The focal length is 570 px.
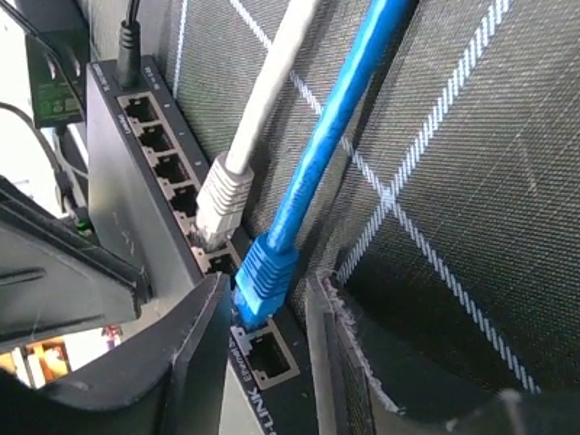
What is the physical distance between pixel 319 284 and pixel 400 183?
0.04 metres

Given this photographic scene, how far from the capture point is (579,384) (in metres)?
0.09

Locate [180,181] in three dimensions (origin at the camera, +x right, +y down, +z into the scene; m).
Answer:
(-0.038, -0.012, 0.195)

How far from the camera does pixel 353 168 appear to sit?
0.423 feet

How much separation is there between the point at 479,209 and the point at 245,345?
8.7 centimetres

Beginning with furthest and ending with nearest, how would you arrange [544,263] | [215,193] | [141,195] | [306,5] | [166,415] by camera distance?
1. [141,195]
2. [215,193]
3. [306,5]
4. [544,263]
5. [166,415]

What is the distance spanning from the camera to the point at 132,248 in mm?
227

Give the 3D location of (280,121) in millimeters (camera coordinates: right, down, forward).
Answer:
(-3, -26, 151)

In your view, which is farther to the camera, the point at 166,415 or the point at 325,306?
the point at 325,306

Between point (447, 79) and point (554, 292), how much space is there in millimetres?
39

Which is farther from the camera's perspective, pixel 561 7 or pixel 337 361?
pixel 337 361

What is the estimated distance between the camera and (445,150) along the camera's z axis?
0.10 m

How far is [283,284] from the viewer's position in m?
0.15

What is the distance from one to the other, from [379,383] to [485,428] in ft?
0.13

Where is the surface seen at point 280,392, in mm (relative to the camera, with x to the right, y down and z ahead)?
(-3, 48, 157)

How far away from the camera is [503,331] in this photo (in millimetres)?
103

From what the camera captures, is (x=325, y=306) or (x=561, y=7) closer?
(x=561, y=7)

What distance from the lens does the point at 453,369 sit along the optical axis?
0.385 feet

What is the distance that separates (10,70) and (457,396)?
636mm

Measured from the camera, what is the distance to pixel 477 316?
107 mm

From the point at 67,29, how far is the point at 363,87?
23.0 cm

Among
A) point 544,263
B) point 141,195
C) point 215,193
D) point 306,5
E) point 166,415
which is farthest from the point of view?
point 141,195

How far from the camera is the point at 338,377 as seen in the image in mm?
100
